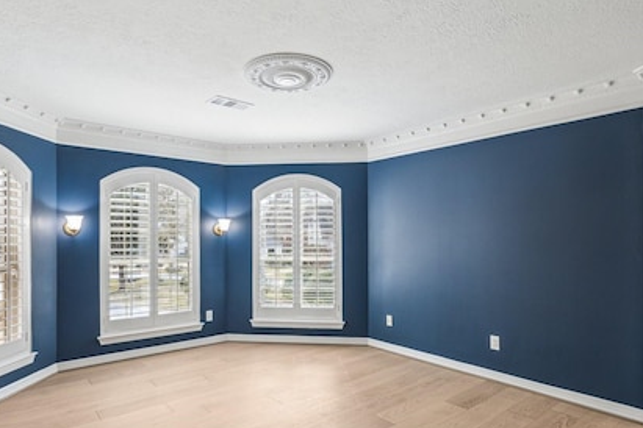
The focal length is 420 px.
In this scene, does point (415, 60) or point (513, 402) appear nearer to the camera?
point (415, 60)

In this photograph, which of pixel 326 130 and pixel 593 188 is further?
pixel 326 130

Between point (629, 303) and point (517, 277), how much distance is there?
84cm

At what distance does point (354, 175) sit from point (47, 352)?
390cm

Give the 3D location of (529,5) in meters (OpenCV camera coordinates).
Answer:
(1.04, -1.05, 2.26)

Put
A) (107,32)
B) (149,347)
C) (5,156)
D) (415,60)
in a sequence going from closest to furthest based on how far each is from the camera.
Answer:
(107,32), (415,60), (5,156), (149,347)

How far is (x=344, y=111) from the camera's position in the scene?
4001 millimetres

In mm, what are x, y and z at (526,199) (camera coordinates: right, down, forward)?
(1808, -123, 3907)

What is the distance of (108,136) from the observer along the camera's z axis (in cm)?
443

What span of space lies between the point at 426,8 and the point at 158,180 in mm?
3591

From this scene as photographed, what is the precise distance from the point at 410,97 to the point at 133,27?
7.39 feet

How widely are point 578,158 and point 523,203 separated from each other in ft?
1.81

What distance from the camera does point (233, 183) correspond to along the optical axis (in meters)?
5.43

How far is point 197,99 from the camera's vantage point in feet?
11.5

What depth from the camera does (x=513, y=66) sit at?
3072 mm

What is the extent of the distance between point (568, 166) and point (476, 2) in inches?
80.4

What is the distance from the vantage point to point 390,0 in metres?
2.15

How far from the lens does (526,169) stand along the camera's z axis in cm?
393

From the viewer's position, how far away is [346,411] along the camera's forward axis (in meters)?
3.25

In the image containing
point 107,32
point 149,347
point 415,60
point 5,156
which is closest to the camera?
point 107,32

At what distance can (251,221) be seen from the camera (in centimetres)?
538

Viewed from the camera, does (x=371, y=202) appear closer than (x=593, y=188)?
No

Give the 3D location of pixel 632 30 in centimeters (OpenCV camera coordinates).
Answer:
(176, -104, 258)
